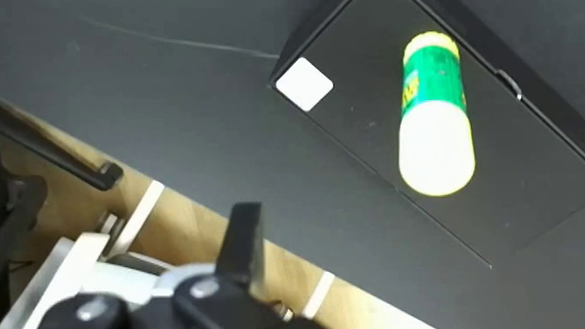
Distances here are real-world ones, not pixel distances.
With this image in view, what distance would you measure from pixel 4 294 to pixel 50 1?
2.876 feet

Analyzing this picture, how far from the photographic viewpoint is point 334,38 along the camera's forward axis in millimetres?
356

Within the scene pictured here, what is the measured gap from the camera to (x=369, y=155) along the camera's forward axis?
15.55 inches

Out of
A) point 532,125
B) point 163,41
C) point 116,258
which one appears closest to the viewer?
point 532,125

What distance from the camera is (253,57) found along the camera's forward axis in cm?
45.8

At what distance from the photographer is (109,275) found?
1.011m

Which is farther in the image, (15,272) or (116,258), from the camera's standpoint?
(15,272)

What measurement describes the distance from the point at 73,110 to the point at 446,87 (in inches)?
13.12

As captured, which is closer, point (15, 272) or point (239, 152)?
point (239, 152)

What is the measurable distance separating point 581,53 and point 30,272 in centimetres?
143.8

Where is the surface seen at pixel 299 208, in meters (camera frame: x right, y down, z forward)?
(0.006, 0.036, 0.526)

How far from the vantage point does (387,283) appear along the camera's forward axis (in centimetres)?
55.6

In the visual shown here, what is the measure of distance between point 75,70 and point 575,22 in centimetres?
36.1

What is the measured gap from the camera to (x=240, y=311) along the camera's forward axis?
109 millimetres

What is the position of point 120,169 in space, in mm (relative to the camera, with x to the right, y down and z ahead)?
(-398, 12, 1486)

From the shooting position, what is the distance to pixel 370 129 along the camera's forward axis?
0.384 metres

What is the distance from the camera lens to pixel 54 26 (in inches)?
18.63

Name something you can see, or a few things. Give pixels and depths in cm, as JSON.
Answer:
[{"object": "glue stick", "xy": [434, 110], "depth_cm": 26.9}, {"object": "black box", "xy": [527, 173], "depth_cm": 38.0}]
